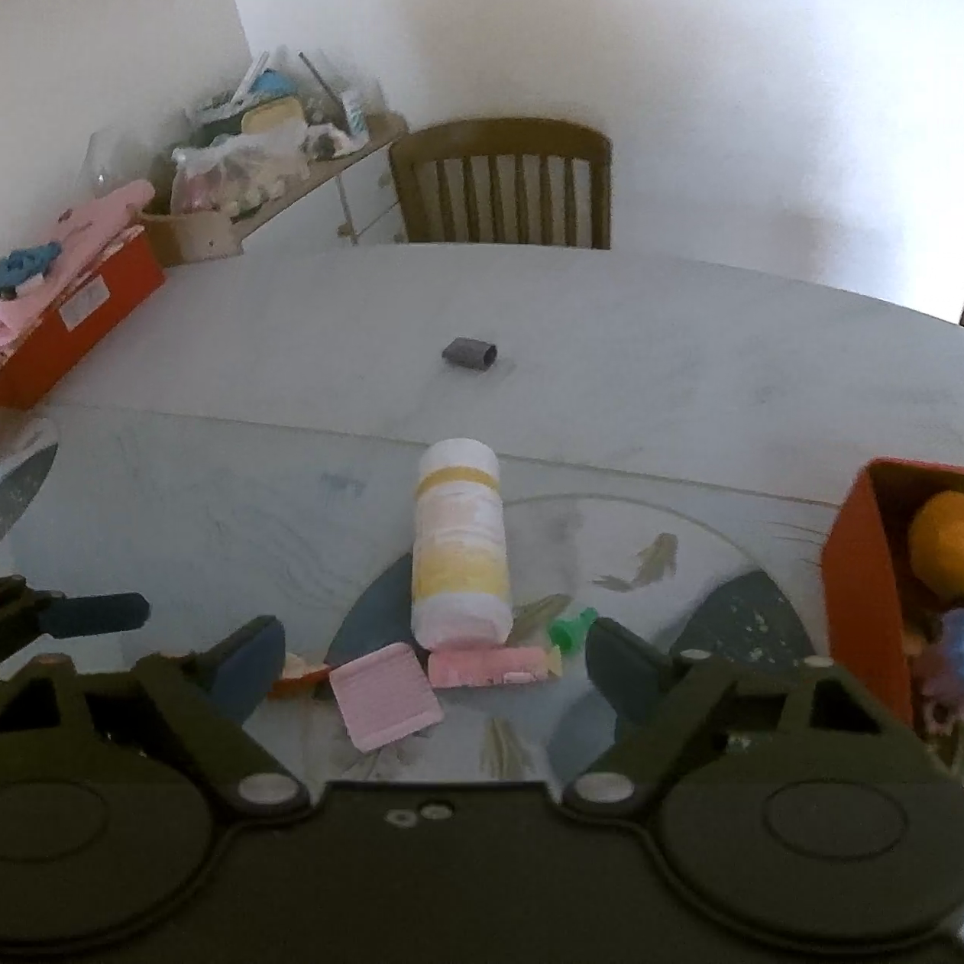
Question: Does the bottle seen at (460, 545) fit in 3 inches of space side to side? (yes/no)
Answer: yes

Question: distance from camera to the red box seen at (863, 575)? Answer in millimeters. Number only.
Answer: 198

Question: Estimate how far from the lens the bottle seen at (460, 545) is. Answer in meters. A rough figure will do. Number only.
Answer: 0.25

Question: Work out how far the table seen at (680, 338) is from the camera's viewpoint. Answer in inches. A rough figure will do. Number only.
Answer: 16

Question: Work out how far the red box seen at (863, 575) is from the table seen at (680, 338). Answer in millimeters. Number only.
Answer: 255

